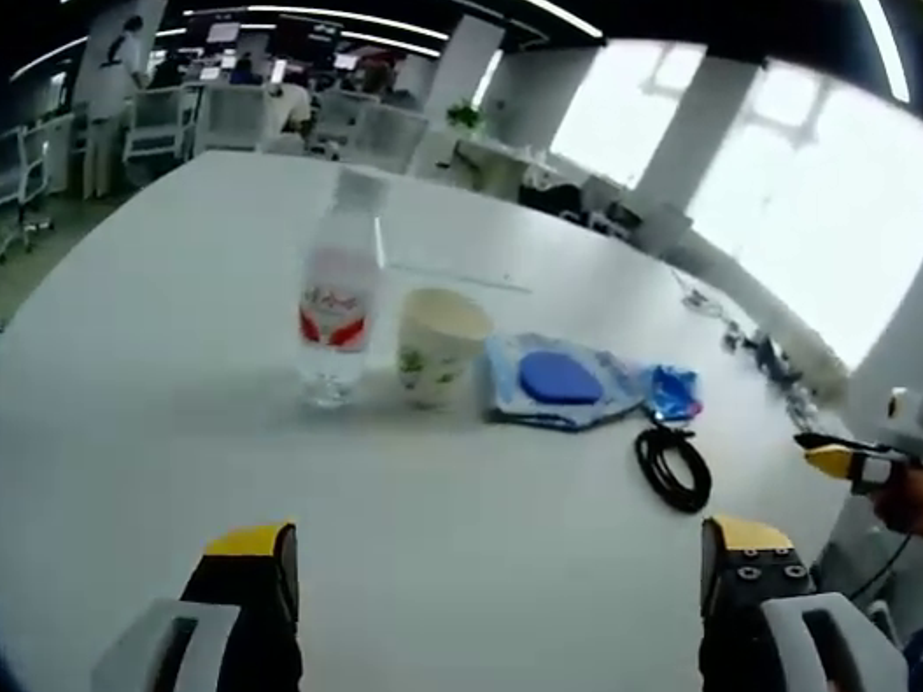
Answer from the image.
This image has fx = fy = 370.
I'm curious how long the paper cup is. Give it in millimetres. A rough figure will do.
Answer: approx. 101mm
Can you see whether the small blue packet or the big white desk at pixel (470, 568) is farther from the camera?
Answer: the small blue packet
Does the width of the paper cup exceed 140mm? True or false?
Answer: false
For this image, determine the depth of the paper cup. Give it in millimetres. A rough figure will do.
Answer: approx. 272mm
